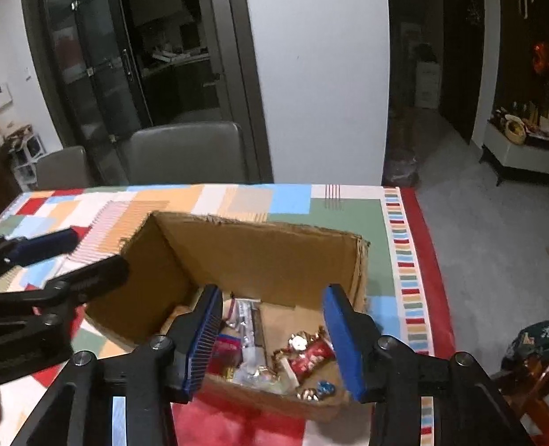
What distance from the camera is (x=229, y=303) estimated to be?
34.7 cm

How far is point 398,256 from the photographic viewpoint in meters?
0.40

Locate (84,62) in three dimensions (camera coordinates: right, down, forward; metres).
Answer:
(-1.212, -1.019, 1.205)

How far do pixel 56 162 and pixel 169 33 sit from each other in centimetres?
325.3

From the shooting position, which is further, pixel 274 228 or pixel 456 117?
pixel 456 117

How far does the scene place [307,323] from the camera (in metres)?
0.32

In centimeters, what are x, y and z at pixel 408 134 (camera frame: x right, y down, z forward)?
(127.4, -83.1, 227.6)

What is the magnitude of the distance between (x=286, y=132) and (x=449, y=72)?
2408 mm

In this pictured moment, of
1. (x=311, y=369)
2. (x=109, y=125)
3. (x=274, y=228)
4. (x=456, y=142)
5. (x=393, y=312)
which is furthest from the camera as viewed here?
(x=456, y=142)

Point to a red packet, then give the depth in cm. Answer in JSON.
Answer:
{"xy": [308, 357], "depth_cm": 28.1}

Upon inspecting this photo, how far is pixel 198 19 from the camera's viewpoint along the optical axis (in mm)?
2750

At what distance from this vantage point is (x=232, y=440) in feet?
0.75

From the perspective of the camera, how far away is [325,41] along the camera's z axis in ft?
3.17

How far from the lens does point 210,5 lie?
108.6cm

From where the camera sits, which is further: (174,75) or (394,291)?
(174,75)

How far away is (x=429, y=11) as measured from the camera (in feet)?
6.91

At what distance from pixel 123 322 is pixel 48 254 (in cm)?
13.9

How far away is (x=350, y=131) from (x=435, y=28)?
2.56m
